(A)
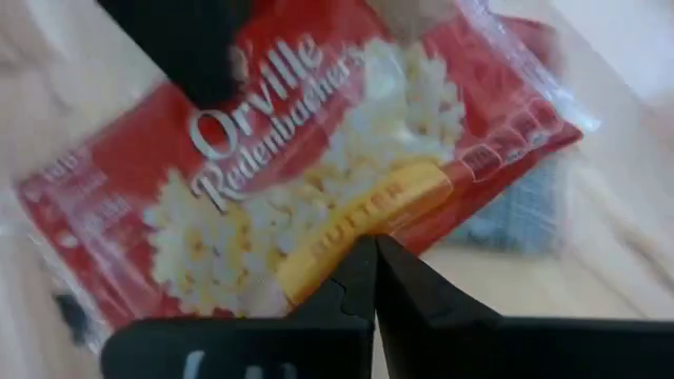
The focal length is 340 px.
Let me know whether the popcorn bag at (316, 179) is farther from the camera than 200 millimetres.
no
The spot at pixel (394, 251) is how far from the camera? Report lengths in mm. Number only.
91
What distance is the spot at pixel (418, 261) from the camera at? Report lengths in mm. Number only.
83
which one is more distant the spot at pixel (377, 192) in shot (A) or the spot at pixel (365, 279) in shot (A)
spot at pixel (377, 192) in shot (A)
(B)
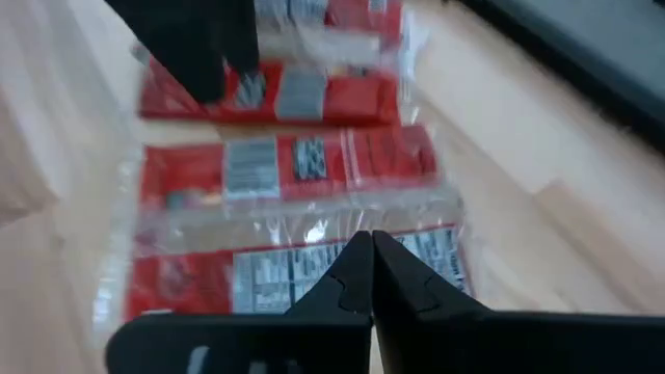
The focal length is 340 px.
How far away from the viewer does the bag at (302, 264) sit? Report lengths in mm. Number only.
158
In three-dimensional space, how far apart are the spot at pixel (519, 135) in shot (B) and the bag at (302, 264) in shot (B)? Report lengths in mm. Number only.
164
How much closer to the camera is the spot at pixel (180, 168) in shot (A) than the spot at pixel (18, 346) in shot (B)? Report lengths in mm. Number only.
43
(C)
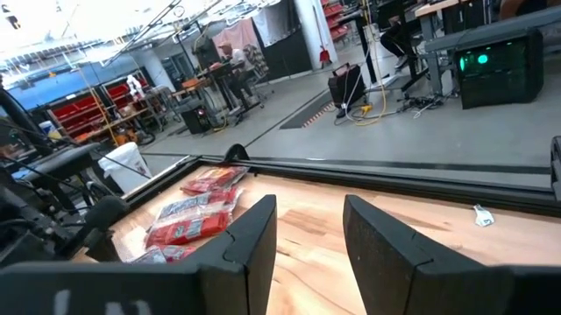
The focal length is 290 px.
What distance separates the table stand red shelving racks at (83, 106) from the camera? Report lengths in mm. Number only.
4848
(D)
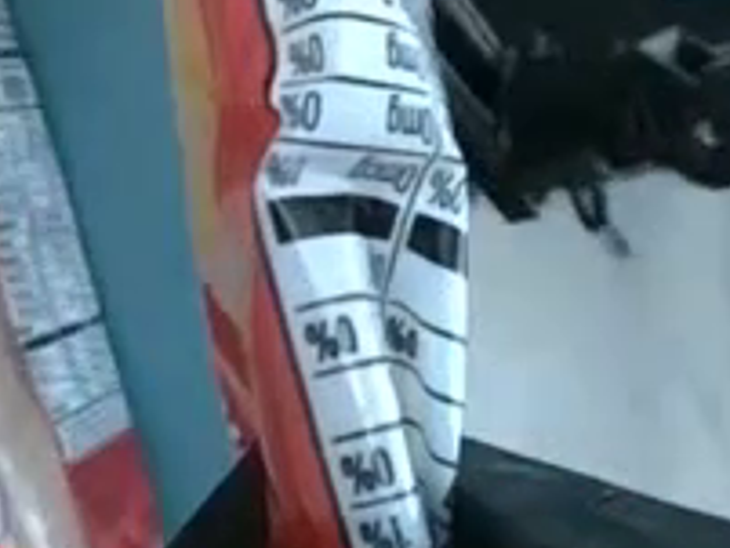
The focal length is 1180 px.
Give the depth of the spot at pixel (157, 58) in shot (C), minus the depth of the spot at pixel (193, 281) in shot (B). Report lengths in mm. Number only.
5141
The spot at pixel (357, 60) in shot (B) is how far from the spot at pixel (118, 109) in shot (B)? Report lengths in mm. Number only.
166
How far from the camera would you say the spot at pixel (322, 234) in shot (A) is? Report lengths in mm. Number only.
102
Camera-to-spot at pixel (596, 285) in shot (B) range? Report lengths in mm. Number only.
171
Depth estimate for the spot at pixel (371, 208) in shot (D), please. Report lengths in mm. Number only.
74
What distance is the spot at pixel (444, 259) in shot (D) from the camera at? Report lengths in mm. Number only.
76
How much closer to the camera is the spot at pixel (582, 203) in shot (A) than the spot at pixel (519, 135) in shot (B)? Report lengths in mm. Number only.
81
